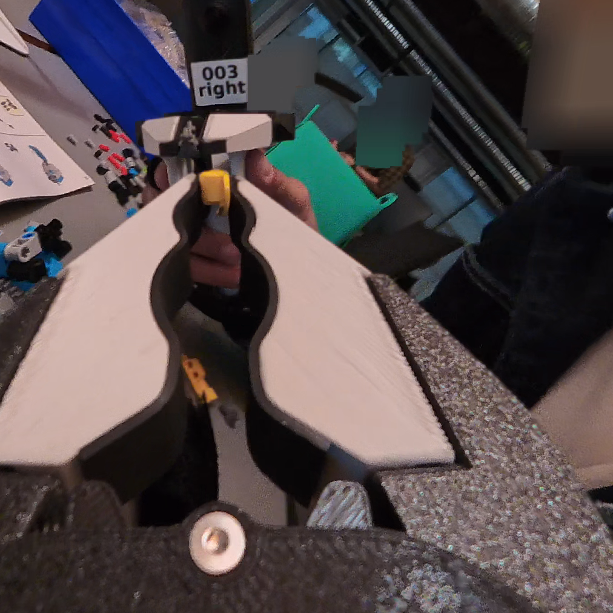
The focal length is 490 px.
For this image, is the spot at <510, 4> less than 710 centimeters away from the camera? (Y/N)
Y.
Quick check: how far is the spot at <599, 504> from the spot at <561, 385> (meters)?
Approximately 0.078 meters.
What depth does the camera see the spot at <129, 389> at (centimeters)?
Approximately 7.2 centimeters.
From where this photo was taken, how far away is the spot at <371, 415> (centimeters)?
Approximately 7.5 centimeters.
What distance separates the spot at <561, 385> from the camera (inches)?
Approximately 13.0 inches.
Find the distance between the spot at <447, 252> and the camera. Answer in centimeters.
Approximately 125.7 centimeters.
